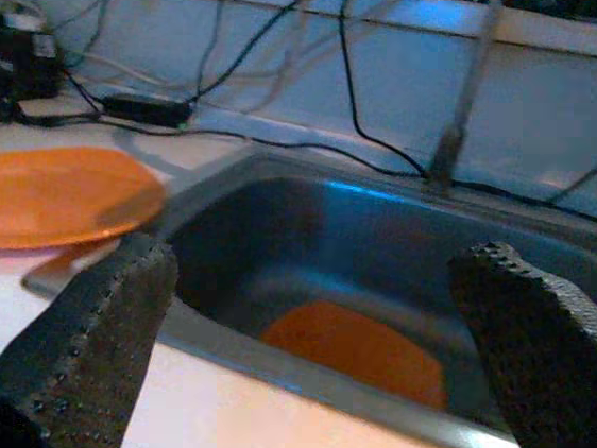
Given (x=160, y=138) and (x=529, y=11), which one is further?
(x=160, y=138)

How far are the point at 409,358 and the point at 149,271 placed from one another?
440 mm

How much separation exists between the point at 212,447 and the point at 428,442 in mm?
111

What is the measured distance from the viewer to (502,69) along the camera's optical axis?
21.76 inches

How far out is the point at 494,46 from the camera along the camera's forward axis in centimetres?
54.1

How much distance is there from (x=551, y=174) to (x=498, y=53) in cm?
18.3

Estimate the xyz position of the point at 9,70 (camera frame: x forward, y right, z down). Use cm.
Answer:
(67.2, -47.3, -25.1)

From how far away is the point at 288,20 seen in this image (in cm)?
59.9

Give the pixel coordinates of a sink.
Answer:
[371, 275]

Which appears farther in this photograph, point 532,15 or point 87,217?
point 532,15

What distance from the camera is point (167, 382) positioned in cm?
23.3

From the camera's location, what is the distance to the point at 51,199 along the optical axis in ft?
1.29

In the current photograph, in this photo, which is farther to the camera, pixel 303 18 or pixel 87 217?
pixel 303 18

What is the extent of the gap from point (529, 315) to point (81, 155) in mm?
503

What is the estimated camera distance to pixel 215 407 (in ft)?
0.73

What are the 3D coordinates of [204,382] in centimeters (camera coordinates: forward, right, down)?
(23.7, -5.3, 8.9)

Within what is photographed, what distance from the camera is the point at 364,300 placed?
60.9cm

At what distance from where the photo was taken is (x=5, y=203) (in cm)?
37.2
